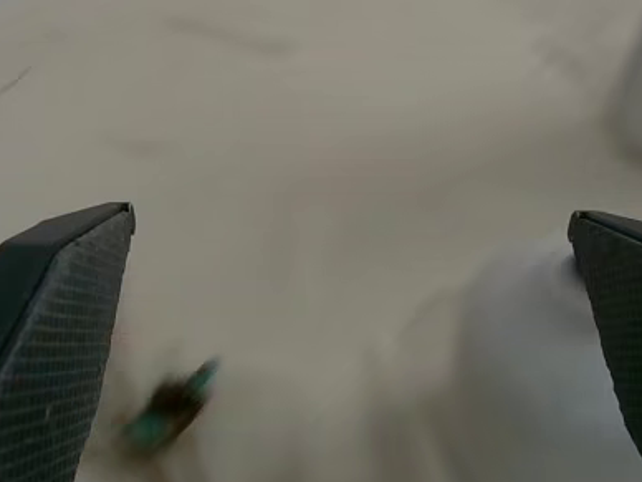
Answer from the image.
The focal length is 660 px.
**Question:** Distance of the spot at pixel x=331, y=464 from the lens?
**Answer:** 0.226 metres

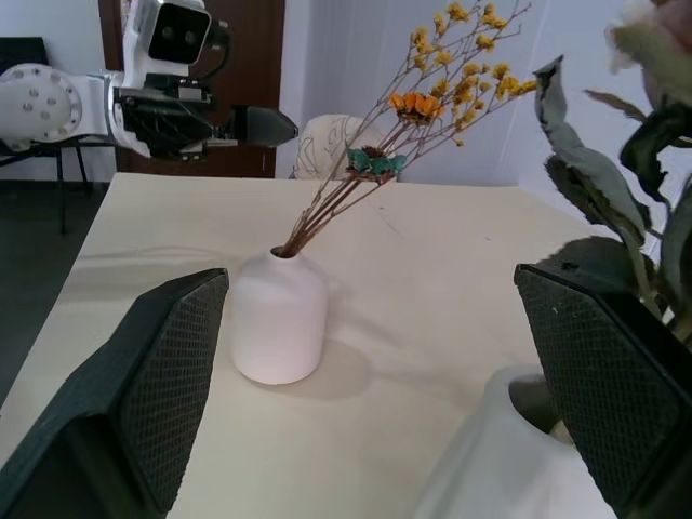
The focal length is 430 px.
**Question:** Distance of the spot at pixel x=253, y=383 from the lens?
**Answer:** 0.324 metres

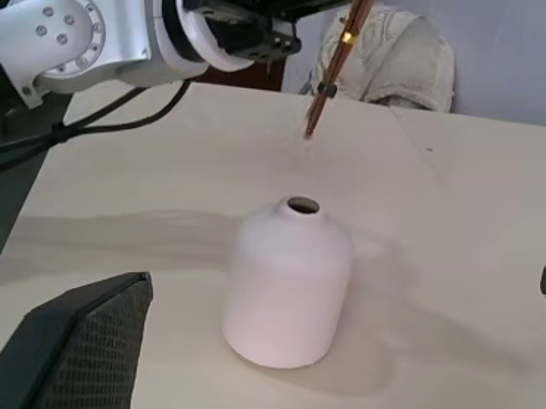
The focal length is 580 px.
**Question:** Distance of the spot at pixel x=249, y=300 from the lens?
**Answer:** 0.327 metres

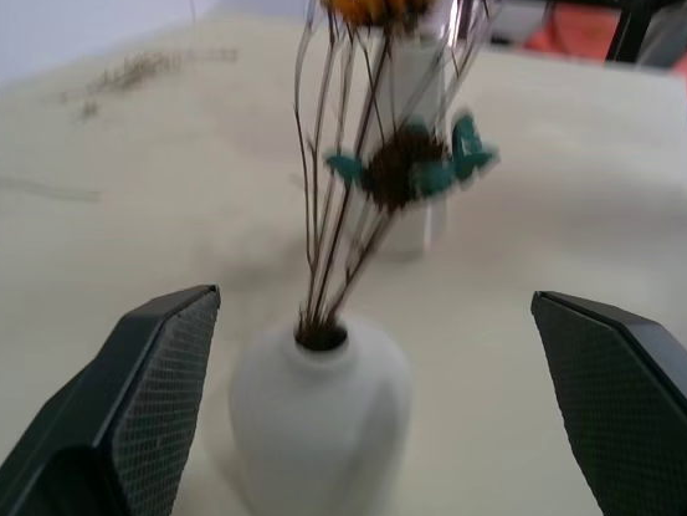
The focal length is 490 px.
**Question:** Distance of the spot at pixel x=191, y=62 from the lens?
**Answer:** 0.681 metres

